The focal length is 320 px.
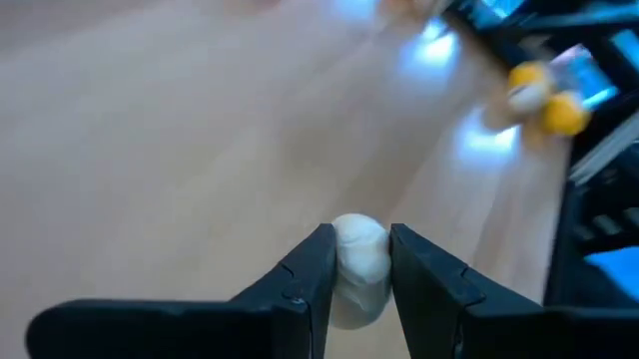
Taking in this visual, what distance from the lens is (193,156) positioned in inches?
9.26

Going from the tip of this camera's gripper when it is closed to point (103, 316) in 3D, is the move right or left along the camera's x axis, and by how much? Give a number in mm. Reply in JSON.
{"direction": "left", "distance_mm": 34}

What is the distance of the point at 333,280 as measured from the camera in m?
0.102

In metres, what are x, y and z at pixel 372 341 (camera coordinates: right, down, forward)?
(0.037, 0.117, 0.237)

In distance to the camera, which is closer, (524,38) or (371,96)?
(371,96)

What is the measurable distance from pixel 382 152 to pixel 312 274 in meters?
0.263

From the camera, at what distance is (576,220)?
16.34 inches

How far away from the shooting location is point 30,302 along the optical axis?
6.54 inches

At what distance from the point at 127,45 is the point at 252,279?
0.203 m

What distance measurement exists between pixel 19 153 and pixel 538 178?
524mm

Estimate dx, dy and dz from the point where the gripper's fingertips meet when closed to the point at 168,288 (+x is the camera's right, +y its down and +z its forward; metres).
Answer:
(-0.104, 0.045, 0.085)

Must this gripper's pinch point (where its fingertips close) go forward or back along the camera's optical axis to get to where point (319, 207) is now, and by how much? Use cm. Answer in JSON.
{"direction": "forward", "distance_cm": 15.4}

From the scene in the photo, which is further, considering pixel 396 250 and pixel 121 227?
pixel 121 227

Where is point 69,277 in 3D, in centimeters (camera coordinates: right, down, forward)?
(-14.0, 5.3, 17.7)

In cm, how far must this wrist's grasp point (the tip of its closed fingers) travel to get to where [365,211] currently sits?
17.4

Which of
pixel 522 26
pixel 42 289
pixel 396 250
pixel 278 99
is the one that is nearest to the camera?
pixel 396 250

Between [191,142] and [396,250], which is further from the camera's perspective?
[191,142]

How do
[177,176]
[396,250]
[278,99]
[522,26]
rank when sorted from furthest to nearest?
[522,26], [278,99], [177,176], [396,250]

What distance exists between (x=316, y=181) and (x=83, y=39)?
0.667 ft

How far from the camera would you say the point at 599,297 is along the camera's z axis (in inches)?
16.57

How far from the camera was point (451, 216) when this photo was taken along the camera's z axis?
0.324m

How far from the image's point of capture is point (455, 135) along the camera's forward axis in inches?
15.09

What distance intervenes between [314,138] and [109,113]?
156mm

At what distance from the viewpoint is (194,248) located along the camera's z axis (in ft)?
0.690

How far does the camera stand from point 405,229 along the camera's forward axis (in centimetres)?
9.8

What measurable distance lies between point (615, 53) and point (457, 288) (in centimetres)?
76.0

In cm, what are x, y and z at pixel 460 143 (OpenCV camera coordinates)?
(16.4, -4.7, 38.1)
